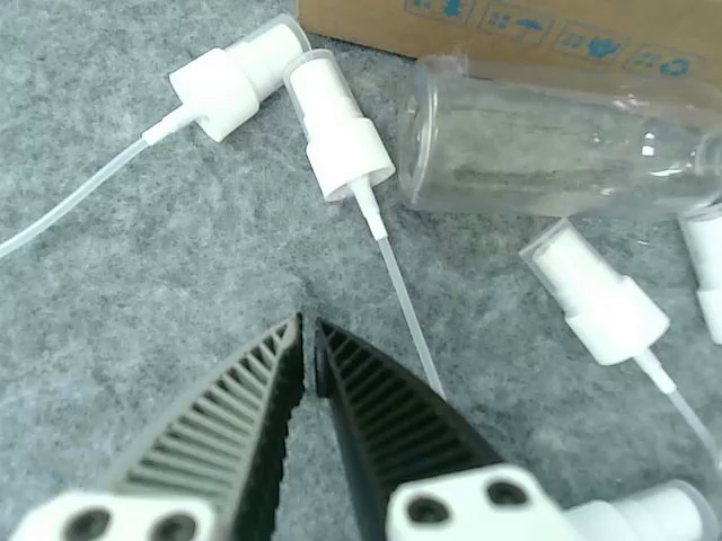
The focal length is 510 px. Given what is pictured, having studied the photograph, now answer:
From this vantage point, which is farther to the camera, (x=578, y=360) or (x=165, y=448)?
(x=578, y=360)

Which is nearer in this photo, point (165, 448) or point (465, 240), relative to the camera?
point (165, 448)

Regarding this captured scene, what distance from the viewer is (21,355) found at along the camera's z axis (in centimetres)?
14.5

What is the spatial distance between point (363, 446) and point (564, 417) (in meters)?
0.078

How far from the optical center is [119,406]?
0.143 m

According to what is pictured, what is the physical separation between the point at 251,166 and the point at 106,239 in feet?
0.157

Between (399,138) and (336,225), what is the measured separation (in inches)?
1.34

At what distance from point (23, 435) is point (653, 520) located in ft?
0.546

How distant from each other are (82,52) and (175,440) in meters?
0.136

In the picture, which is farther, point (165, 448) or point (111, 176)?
point (111, 176)

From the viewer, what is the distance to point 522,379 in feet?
0.475

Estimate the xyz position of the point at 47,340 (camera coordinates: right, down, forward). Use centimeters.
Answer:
(-8.9, 1.9, 14.6)

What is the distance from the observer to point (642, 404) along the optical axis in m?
0.143

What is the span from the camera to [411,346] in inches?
5.77

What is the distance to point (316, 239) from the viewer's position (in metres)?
0.152

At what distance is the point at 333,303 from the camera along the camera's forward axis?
149 mm

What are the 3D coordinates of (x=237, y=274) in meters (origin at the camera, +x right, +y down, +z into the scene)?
(-0.036, 0.000, 0.150)

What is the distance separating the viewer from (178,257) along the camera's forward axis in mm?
151

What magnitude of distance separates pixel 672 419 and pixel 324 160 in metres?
0.121

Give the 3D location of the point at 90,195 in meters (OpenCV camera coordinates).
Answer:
(-0.081, -0.024, 0.154)

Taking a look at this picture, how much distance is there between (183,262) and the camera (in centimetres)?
15.1
